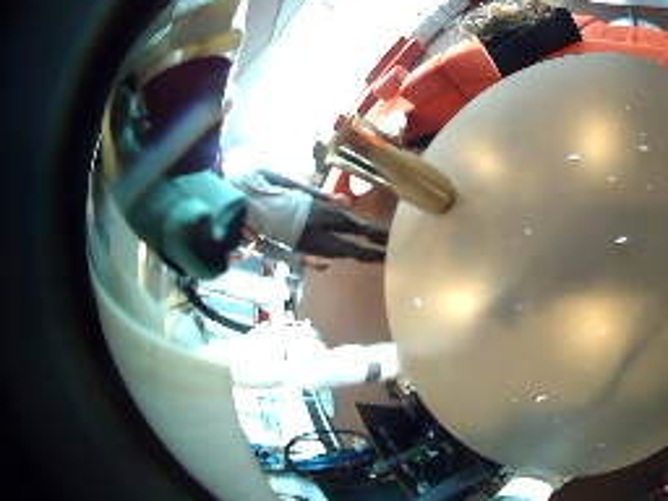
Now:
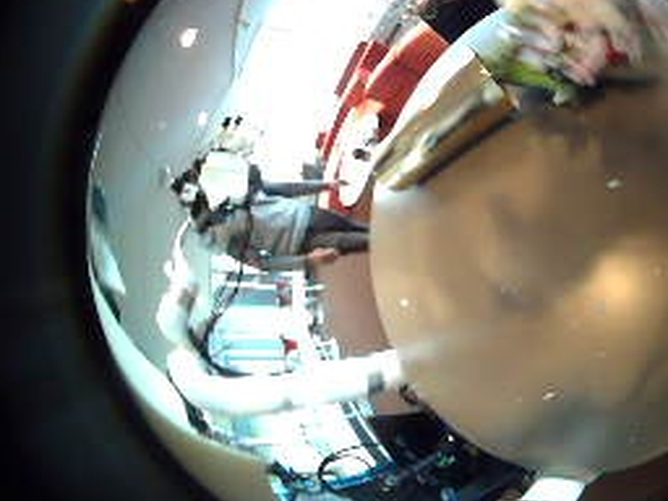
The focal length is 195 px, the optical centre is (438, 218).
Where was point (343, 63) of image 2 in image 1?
[380, 53]
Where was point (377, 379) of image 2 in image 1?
[375, 369]
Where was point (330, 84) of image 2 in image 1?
[363, 70]
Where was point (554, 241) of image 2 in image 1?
[567, 277]
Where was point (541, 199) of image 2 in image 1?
[564, 242]
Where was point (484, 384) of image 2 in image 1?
[482, 385]
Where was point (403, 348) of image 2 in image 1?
[404, 343]
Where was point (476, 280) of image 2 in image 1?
[494, 295]
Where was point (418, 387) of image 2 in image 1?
[413, 382]
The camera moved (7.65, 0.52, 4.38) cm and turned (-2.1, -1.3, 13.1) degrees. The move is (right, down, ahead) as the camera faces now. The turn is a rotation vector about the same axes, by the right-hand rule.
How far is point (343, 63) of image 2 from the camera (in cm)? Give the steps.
Same point in image 1: (380, 53)
Lens distortion: too large to triangulate
Estimated depth ≈ 331.5 cm
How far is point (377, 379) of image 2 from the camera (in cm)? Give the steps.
Same point in image 1: (375, 369)
Lens distortion: too large to triangulate
Estimated depth ≈ 34.7 cm
